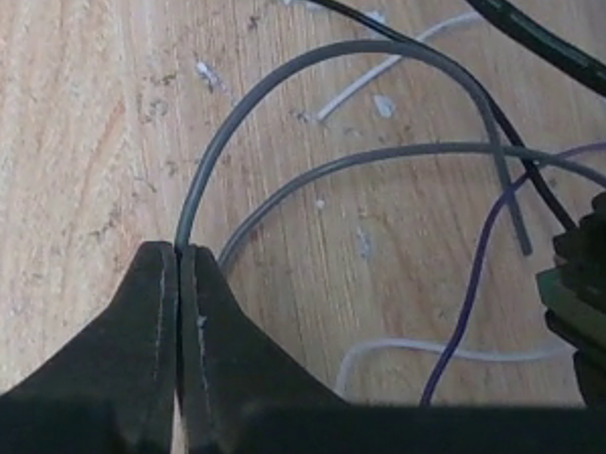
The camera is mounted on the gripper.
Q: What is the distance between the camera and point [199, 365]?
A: About 0.088 metres.
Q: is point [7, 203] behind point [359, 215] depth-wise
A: No.
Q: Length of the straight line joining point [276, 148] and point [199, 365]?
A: About 0.135 metres.
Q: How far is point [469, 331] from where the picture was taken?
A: About 0.232 metres.
